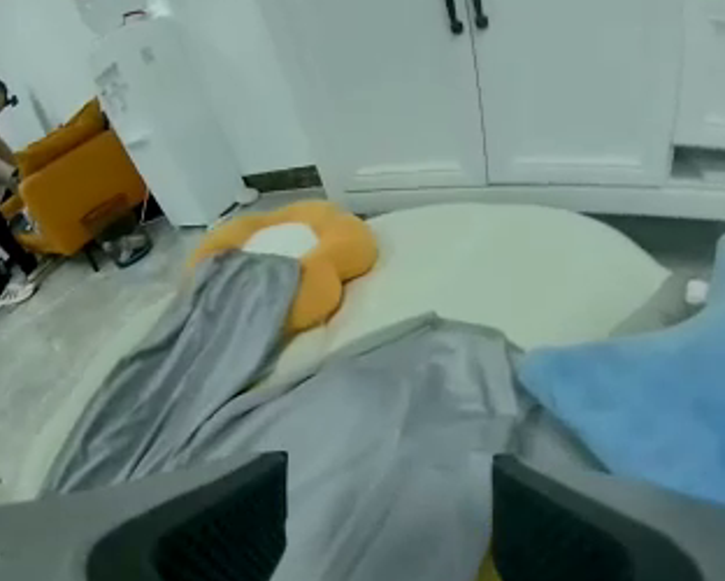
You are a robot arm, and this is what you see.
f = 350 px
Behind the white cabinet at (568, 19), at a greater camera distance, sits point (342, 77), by 201 mm.
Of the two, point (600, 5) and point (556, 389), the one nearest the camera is point (556, 389).
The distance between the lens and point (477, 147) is 554 mm.
